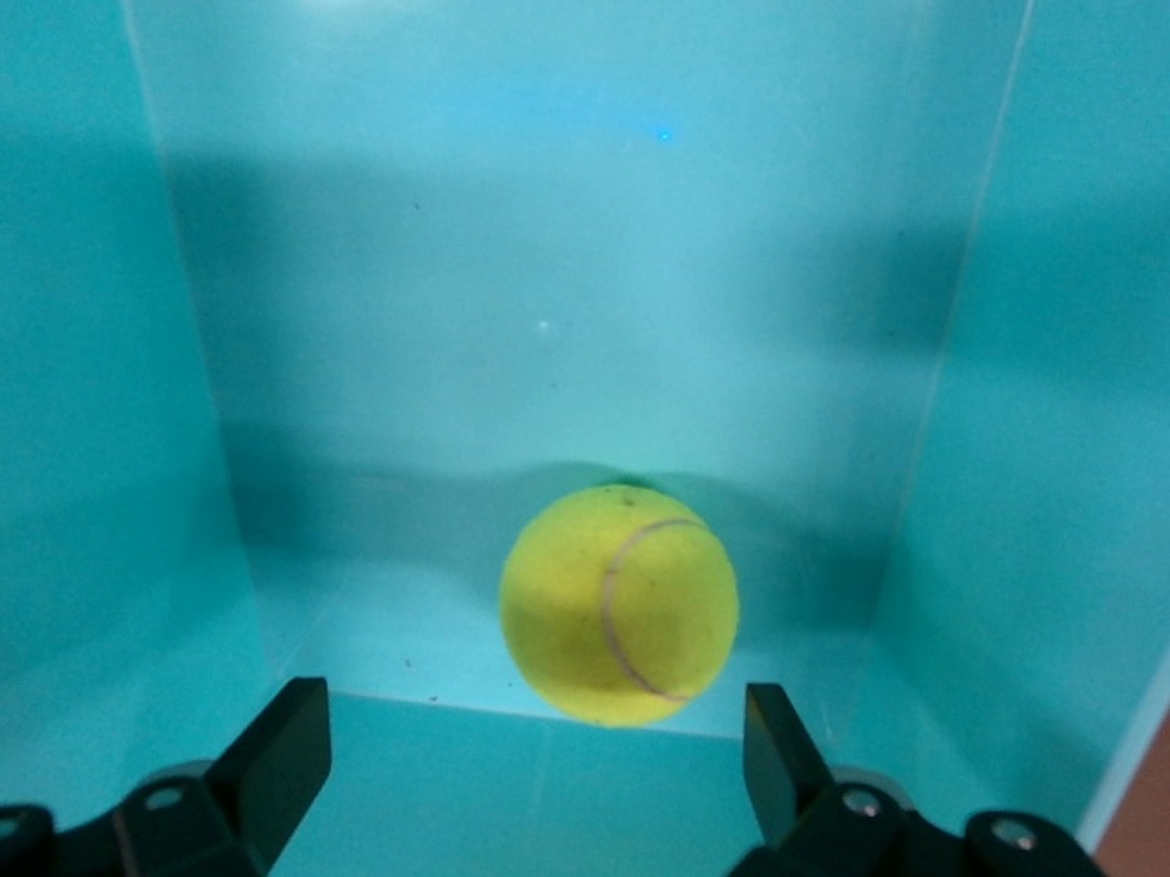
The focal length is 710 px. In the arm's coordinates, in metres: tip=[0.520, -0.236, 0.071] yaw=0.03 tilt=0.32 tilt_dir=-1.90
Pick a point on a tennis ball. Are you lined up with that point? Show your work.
Tennis ball: at (618, 603)
Spot straight below the gripper: (550, 663)
Error right in the picture ≈ 0.017 m
Error up in the picture ≈ 0.019 m
Picture right, in the arm's axes = (cos(yaw), sin(yaw)) = (cos(0.03), sin(0.03)) = (1.000, 0.030)
Picture up, in the arm's axes = (-sin(yaw), cos(yaw)) = (-0.030, 1.000)
Move = error right × picture right + error up × picture up = 0.017 × (1.000, 0.030) + 0.019 × (-0.030, 1.000) = (0.016, 0.020) m
Goal = tip + move = (0.520, -0.236) + (0.016, 0.020) = (0.536, -0.216) m
Length of the move = √(0.016² + 0.020²) = 0.026 m
Lined up (within 0.02 m)? 0.026 ≥ 0.02, so no
